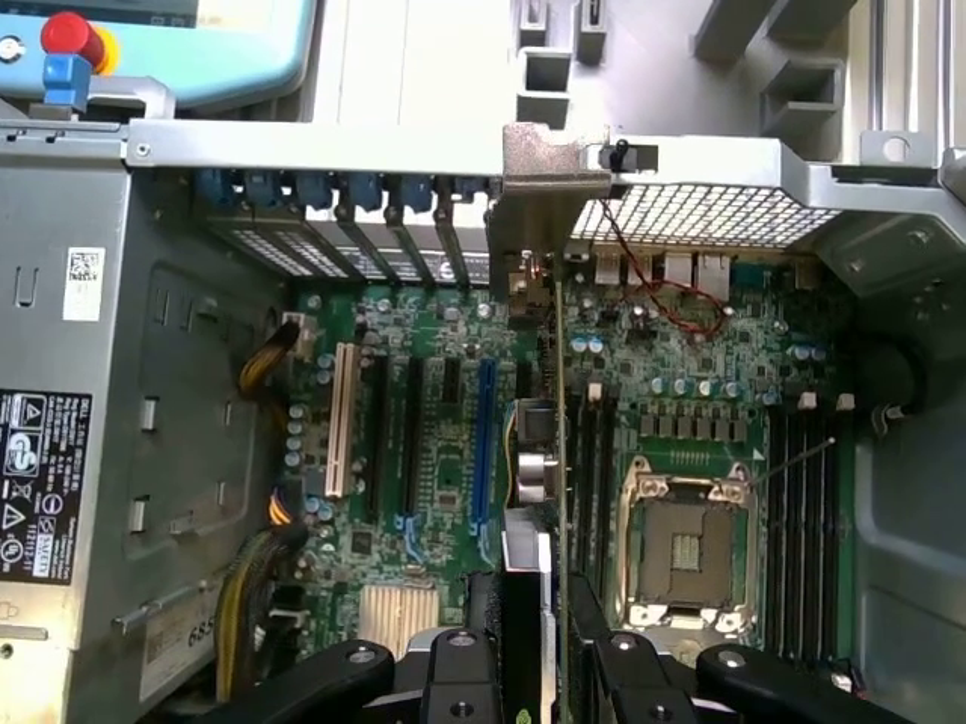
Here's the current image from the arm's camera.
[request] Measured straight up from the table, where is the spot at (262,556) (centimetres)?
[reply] 7.5 centimeters.
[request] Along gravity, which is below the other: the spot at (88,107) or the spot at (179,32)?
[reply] The spot at (179,32).
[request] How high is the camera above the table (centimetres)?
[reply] 34.4 centimeters.
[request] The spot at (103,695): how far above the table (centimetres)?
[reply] 12.2 centimeters.
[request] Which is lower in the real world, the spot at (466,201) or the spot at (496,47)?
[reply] The spot at (496,47).
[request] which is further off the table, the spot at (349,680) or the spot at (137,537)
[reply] The spot at (349,680).
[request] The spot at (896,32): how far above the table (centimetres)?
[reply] 0.0 centimeters.
